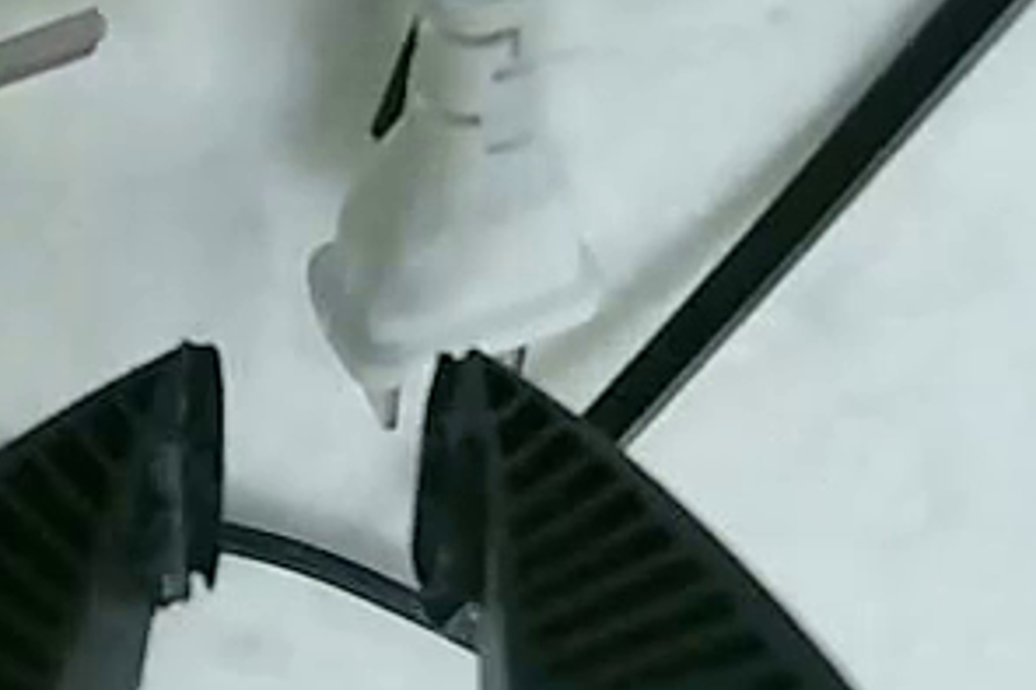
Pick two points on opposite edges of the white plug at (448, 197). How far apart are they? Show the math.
Real size ≈ 2.0 cm
Opposite edges: (341, 218), (567, 174)
Apparent size = sqrt((567 - 341)^2 + (218 - 174)^2) = 230 px
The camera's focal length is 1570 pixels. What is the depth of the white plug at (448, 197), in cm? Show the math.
Depth = focal length * real size / apparent size = 1570 * 2.0 / 230 = 13.7 cm
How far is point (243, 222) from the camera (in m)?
0.148
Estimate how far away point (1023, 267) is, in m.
0.145
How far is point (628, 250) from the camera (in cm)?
14.7
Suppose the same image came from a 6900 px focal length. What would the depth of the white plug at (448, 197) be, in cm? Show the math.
Depth = focal length * real size / apparent size = 6900 * 2.0 / 230 = 60.0 cm
